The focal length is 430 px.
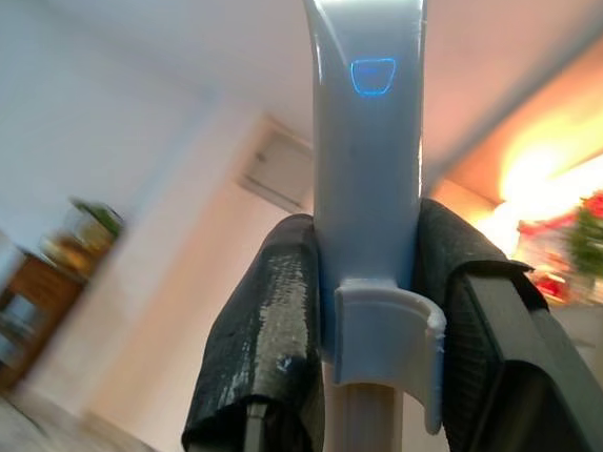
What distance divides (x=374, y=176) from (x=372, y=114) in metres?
0.011

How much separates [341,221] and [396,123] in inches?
0.82

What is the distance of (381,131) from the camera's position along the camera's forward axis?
7.9 cm

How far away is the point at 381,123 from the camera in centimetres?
7.9

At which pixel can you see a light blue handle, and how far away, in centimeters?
(368,146), 7.9 centimeters

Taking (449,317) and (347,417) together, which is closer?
(449,317)

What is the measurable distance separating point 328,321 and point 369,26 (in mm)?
55

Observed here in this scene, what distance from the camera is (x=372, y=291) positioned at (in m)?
0.074

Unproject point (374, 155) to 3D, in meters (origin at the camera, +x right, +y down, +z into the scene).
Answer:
(0.013, -0.013, 0.079)

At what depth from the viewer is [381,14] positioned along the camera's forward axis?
0.078 metres

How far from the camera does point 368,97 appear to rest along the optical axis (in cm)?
7.9

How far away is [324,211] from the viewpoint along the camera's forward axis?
8.2cm

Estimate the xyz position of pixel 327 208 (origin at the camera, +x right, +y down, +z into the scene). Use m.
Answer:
(0.005, -0.003, 0.082)

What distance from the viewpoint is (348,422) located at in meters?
0.091

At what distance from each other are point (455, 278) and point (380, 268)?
0.018m

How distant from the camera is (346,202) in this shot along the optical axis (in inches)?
3.18
